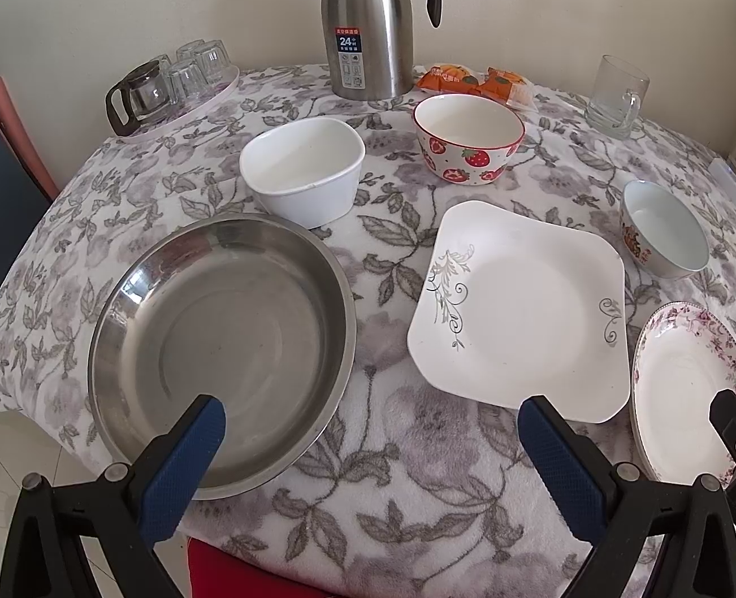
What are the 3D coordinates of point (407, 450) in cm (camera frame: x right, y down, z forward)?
(2.6, 9.9, 21.1)

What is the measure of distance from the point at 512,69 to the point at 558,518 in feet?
2.159

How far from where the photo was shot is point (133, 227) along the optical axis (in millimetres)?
346

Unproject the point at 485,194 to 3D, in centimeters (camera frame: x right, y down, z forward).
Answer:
(11.8, -10.5, 32.4)

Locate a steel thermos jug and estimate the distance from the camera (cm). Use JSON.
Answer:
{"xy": [371, 17], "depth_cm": 33.7}

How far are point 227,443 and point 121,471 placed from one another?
175 millimetres

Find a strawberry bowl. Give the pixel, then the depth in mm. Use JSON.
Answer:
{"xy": [468, 136], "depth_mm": 364}

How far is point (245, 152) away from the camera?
11.41 inches

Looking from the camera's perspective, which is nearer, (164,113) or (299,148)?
(299,148)

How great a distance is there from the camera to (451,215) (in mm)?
274

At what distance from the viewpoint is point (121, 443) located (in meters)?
0.194

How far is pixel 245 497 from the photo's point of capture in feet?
0.654

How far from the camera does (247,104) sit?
47.6 centimetres

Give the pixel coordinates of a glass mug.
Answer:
(614,96)

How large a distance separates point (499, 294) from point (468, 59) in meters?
0.493

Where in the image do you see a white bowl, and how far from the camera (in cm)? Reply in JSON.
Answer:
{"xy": [303, 170], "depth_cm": 35.0}

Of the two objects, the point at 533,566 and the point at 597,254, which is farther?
the point at 597,254

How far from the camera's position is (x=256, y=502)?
197 mm

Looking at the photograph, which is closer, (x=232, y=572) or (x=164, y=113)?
(x=232, y=572)

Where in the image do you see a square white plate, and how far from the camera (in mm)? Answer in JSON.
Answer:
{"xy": [523, 311], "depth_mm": 251}

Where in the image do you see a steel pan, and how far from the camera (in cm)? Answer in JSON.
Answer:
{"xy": [224, 351], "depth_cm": 25.8}

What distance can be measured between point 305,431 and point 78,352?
0.890 feet

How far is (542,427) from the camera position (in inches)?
3.39
